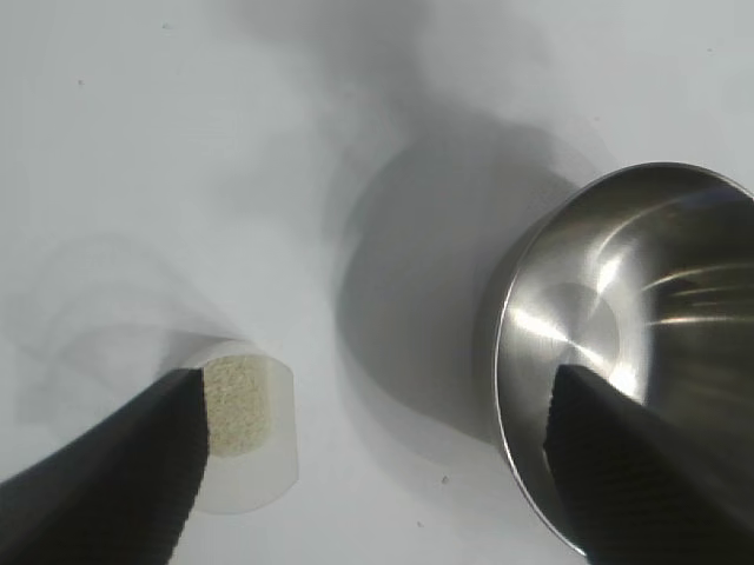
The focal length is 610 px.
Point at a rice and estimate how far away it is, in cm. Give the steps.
Position in the image: (237, 391)
Edges: (233, 357), (241, 455)
Size in the image = √((241 - 233)² + (455 - 357)²) = 98 px
Real size ≈ 5.4 cm
Distance from the camera = focal length · real size / size in the image = 610 · 5.4 / 98 = 33.6 cm
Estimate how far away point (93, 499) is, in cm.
7.8
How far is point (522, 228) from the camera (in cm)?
39.0
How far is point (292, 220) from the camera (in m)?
0.350
